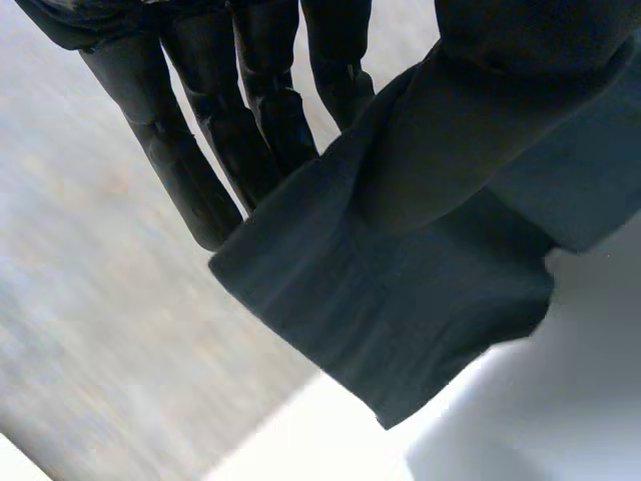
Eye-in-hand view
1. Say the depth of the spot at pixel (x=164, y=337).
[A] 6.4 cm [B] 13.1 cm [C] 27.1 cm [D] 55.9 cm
D
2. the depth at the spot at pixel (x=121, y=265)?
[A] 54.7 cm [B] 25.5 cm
A
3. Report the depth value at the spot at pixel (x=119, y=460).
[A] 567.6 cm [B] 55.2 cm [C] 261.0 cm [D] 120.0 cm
B
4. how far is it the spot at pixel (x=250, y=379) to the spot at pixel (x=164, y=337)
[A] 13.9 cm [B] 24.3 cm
A
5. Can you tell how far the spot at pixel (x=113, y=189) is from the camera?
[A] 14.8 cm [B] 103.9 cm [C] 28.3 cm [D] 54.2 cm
D
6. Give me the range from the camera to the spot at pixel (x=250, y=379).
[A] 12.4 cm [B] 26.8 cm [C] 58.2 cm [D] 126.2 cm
C
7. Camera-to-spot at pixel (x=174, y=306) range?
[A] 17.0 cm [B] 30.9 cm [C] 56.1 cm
C
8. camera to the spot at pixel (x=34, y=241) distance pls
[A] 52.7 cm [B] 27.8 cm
A
